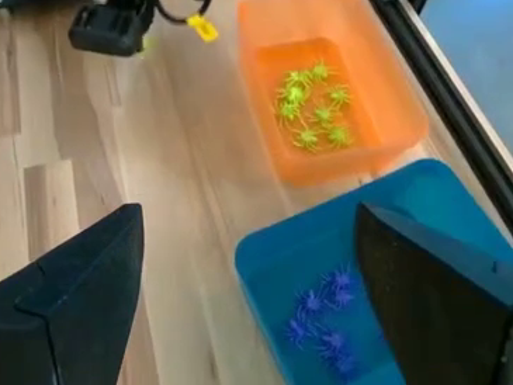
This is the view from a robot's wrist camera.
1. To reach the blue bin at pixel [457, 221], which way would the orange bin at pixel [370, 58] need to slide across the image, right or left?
Right.
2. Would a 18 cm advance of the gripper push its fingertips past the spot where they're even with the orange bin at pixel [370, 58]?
Nope.
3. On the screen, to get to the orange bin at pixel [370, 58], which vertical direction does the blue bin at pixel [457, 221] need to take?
Up.
